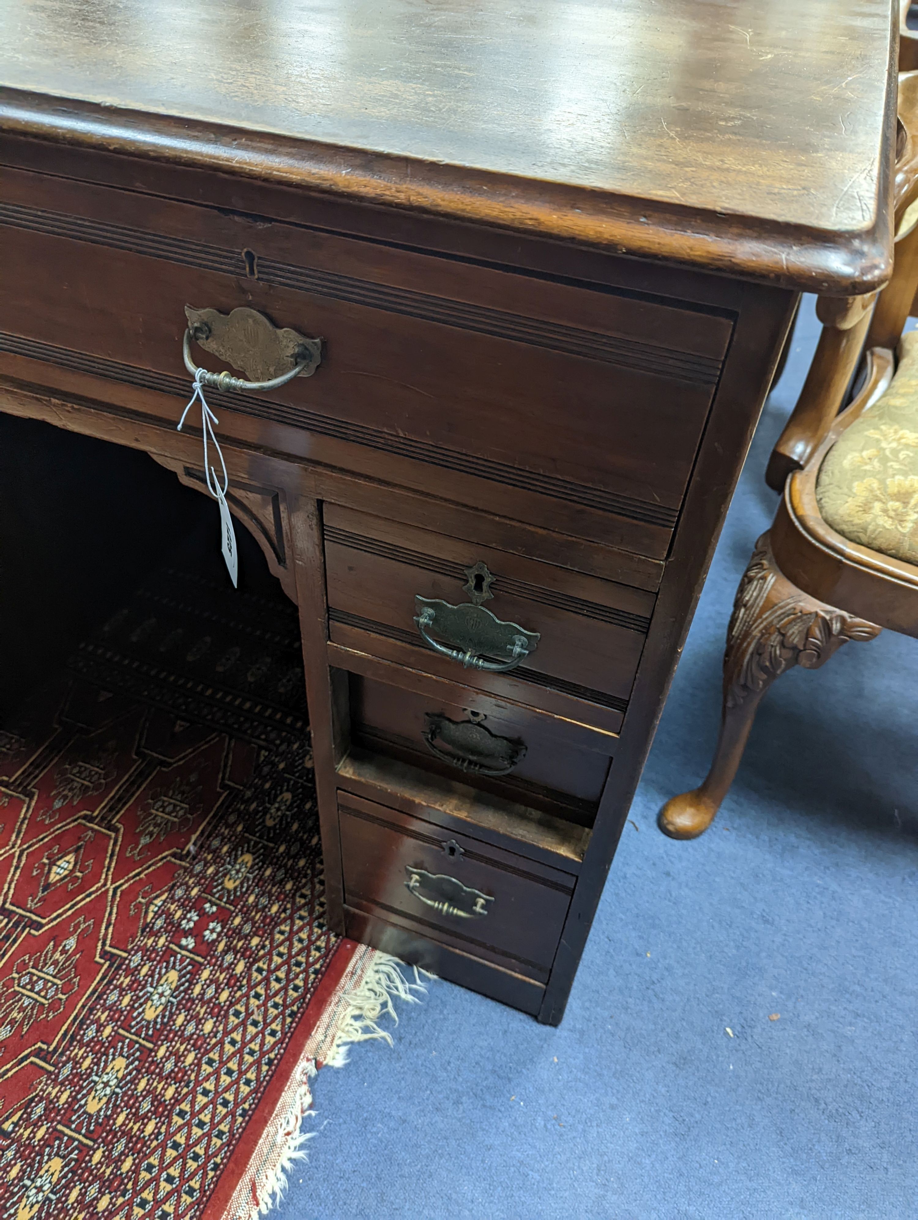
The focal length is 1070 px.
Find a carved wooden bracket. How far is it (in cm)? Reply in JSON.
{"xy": [252, 516], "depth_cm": 80.9}
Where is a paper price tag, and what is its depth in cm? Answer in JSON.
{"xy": [215, 478], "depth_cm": 79.2}
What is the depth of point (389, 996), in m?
1.13
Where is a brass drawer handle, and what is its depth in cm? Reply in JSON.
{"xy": [248, 349], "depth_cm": 69.5}
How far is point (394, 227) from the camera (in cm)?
62.0
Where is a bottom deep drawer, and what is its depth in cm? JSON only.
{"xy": [454, 887], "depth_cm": 101.2}
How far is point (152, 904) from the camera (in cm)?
118.6
